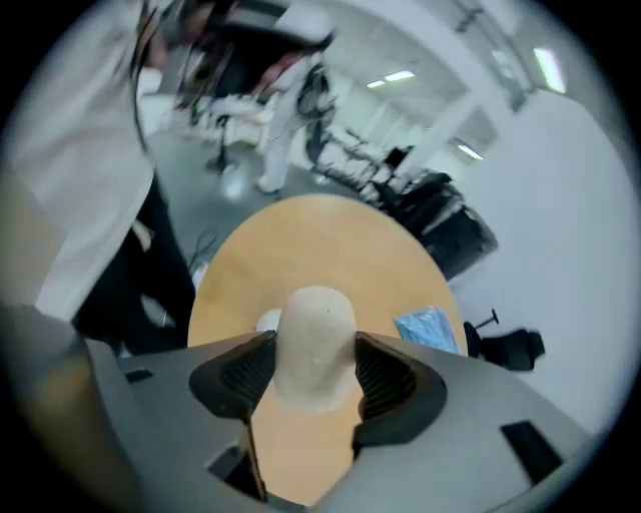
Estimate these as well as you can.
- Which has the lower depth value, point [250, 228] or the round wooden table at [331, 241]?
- point [250, 228]
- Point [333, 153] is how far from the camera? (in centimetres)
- 207.5 cm
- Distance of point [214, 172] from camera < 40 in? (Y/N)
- N
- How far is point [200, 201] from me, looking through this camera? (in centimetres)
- 121.5 cm
